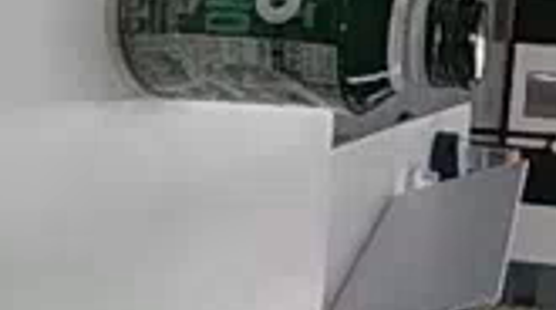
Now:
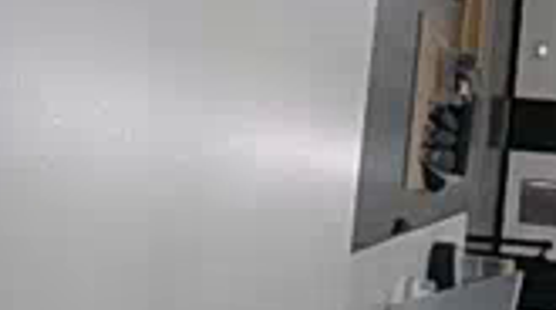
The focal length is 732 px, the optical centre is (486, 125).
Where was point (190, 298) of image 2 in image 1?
[112, 187]
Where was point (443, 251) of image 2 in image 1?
[445, 140]
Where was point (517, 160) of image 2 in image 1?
[521, 52]
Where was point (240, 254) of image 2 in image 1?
[183, 135]
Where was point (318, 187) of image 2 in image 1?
hidden
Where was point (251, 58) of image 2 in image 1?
out of view
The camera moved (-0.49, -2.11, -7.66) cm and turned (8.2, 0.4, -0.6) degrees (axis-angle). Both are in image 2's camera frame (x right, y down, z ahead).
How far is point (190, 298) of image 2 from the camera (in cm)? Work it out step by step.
In image 1: (112, 187)
Lens distortion: small
With the camera's turn undone = (112, 187) rotated by (-8.2, -0.4, 0.6) degrees = (96, 291)
Disparity in x = 96 - 190 = -94 px
Pixels from centre = 96 - 486 = -390 px
Depth = (focal length * move right - pixels from centre * move ahead) / disparity = (732 * (-0.49) - (-390) * (-7.66)) / (-94) = (-358.68 - 2987.4) / (-94) = -3346.08 / (-94) = 35.6 cm
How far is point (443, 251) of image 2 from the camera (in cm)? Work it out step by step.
In image 1: (445, 140)
Lens distortion: small
With the camera's turn undone = (445, 140) rotated by (-8.2, -0.4, 0.6) degrees = (439, 245)
Disparity in y = 245 - 251 = -6 px, too small to triangulate
Depth: about 158.5 cm
